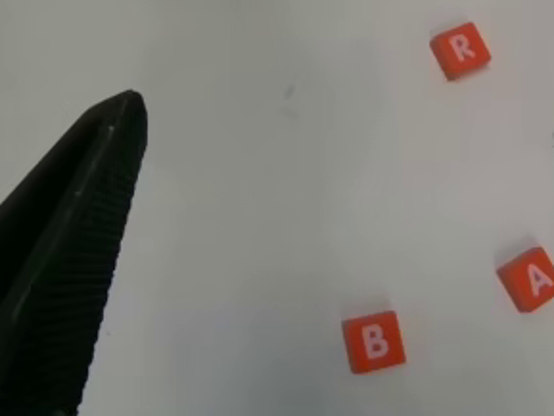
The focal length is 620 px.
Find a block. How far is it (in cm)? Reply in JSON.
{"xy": [372, 332], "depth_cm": 35.0}
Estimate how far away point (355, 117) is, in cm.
39.9
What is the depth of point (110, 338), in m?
0.336
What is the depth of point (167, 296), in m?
0.348
